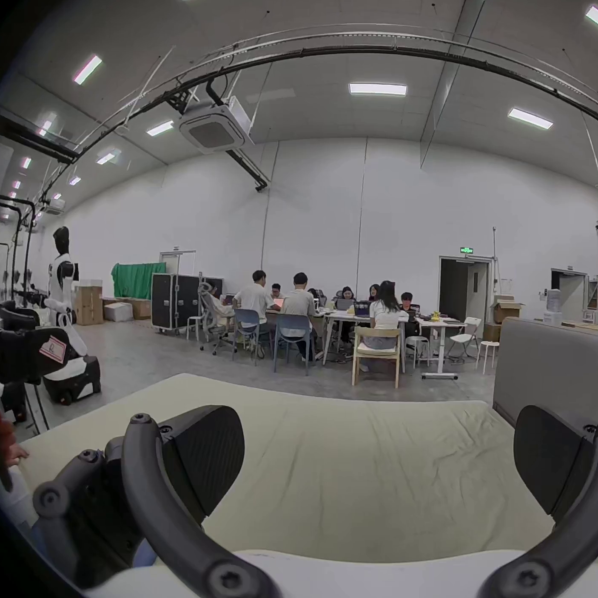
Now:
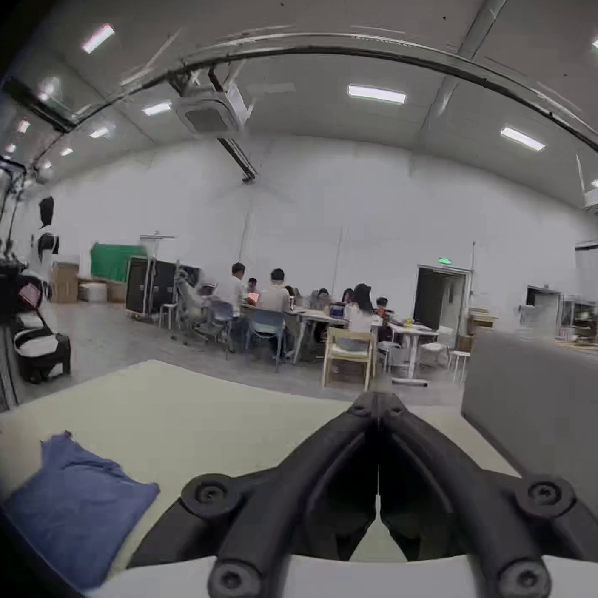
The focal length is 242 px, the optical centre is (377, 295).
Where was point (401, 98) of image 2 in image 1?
[403, 91]
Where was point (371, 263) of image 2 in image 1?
[391, 260]
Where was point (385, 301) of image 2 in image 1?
[409, 296]
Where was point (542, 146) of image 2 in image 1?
[550, 124]
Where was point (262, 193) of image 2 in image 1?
[276, 200]
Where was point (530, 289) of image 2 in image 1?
[554, 271]
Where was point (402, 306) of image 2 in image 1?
[428, 300]
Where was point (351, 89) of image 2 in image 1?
[352, 87]
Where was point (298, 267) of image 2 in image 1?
[320, 269]
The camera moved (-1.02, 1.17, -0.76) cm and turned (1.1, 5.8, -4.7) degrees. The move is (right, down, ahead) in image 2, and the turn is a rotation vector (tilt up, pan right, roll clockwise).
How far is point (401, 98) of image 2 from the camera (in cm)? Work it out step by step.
Same point in image 1: (403, 91)
Lens distortion: too large to triangulate
Depth ≈ 410.3 cm
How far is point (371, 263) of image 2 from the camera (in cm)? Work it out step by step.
Same point in image 1: (391, 260)
Lens distortion: small
Without the rotation = (391, 260) rotated by (-1.1, -5.8, 4.7) degrees = (369, 265)
Disparity in x = 369 − 371 = -2 px, too small to triangulate
Depth ≈ 605.5 cm
